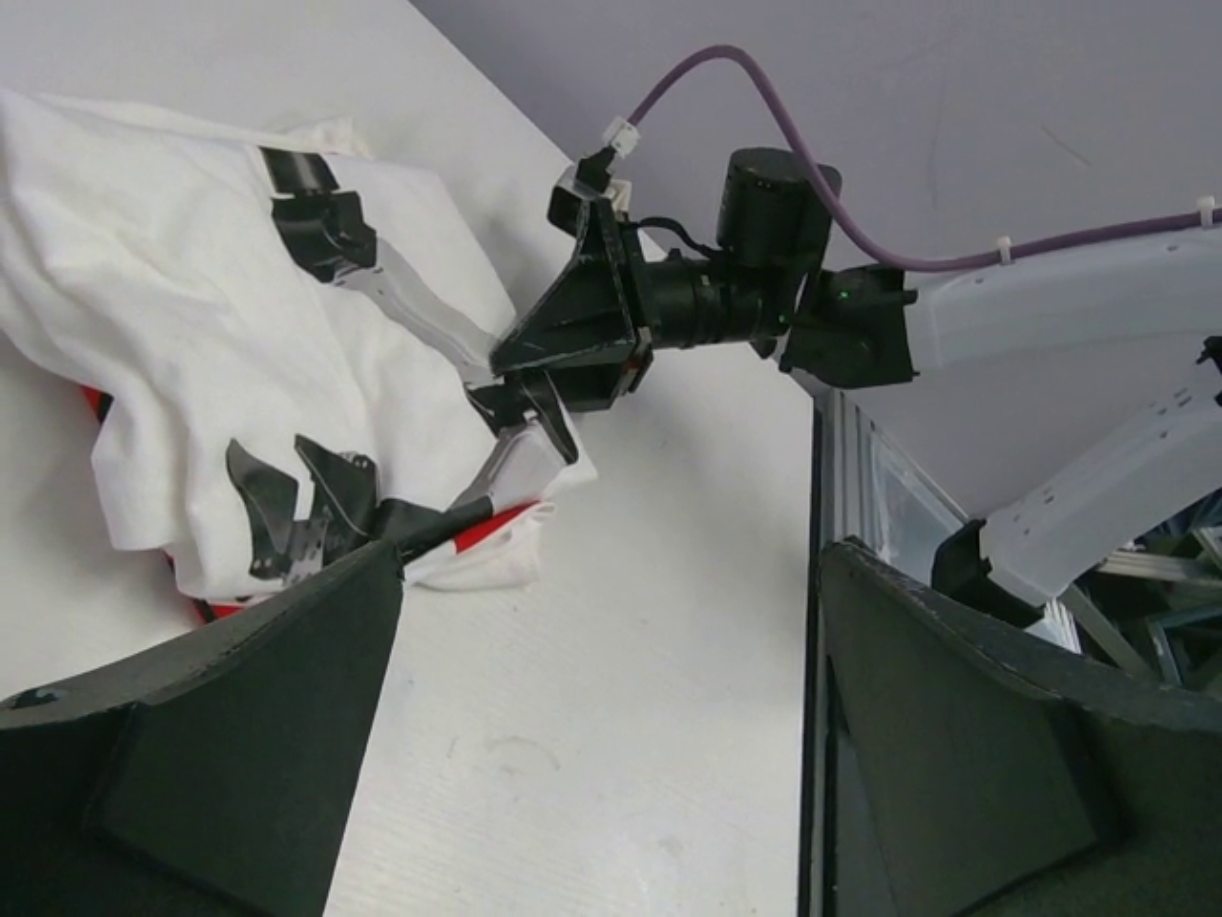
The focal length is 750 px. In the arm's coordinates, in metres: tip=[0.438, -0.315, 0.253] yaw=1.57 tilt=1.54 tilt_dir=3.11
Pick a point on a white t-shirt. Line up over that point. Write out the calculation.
White t-shirt: at (153, 325)
Spot straight below the gripper: (210, 776)
Gap right in the image ≈ -0.086 m
Gap up in the image ≈ 0.141 m
Image right, in the arm's axes = (cos(yaw), sin(yaw)) = (cos(1.57), sin(1.57)) = (0.001, 1.000)
Image up, in the arm's axes = (-sin(yaw), cos(yaw)) = (-1.000, 0.001)
Move = gap right * image right + gap up * image up = -0.086 * (0.001, 1.000) + 0.141 * (-1.000, 0.001) = (-0.141, -0.086) m
New position = tip + move = (0.438, -0.315) + (-0.141, -0.086) = (0.297, -0.401) m
Distance to move = sqrt((-0.141)^2 + (-0.086)^2) = 0.165 m
Already lined up (within 0.02 m)? 0.165 >= 0.02, so no
